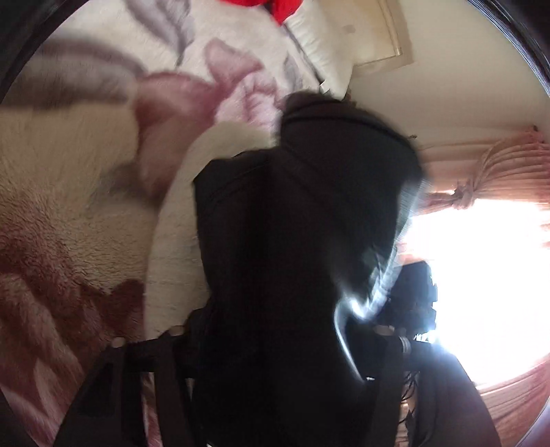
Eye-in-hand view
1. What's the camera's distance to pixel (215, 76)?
about 22.5 centimetres
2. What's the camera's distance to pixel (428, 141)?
about 125.9 centimetres
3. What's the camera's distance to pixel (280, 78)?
about 39.0 centimetres
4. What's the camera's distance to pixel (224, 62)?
about 23.9 centimetres
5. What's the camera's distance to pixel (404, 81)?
about 93.2 centimetres
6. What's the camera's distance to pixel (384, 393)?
about 4.3 centimetres
